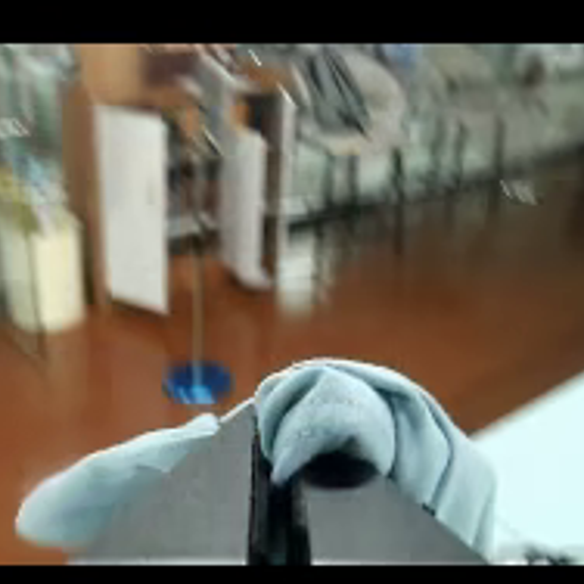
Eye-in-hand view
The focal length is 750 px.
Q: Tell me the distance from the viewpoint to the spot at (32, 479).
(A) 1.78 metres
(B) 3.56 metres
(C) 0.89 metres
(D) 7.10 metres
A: (A)
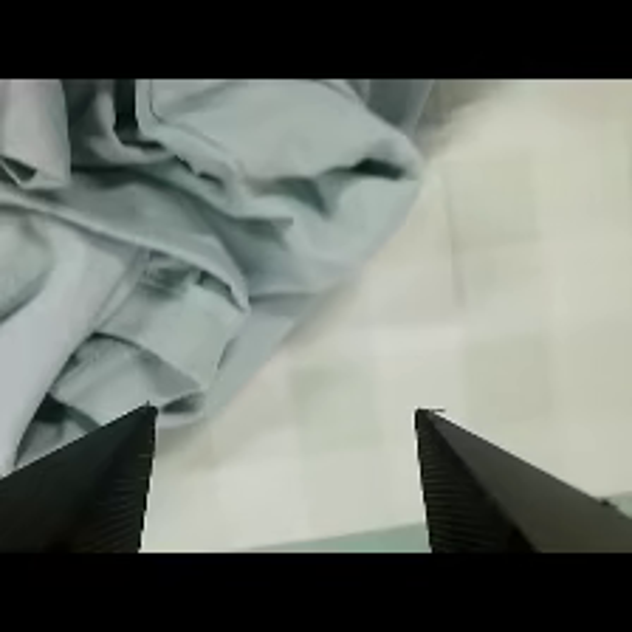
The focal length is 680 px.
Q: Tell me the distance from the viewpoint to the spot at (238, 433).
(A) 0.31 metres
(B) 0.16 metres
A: (A)
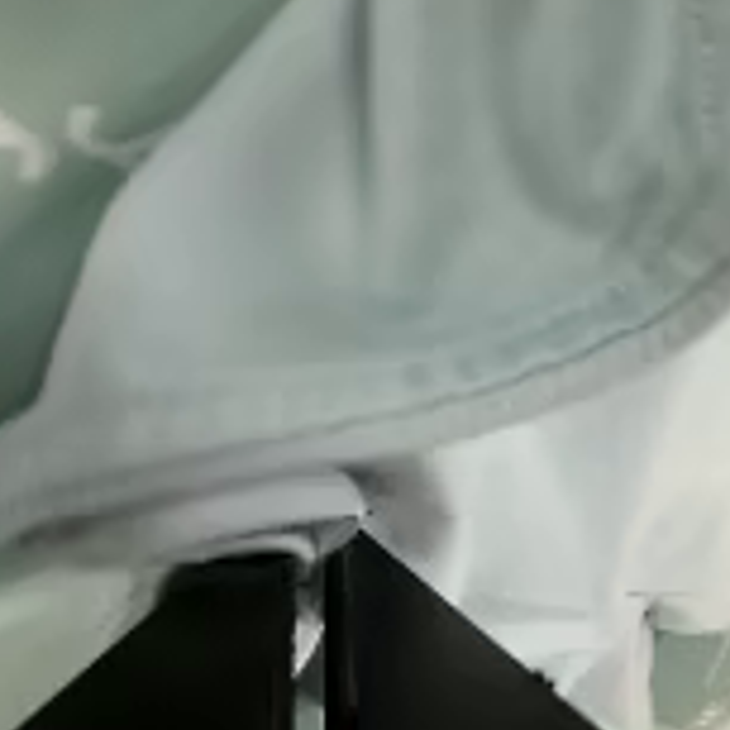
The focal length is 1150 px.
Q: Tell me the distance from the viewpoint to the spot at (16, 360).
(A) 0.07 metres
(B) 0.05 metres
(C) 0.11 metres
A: (C)
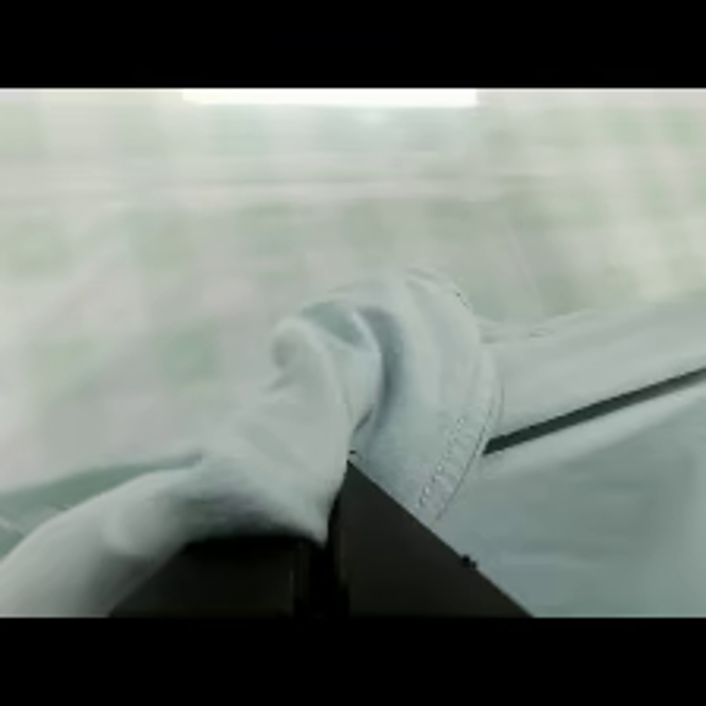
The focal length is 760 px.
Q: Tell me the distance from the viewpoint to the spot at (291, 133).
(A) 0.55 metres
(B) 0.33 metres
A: (A)
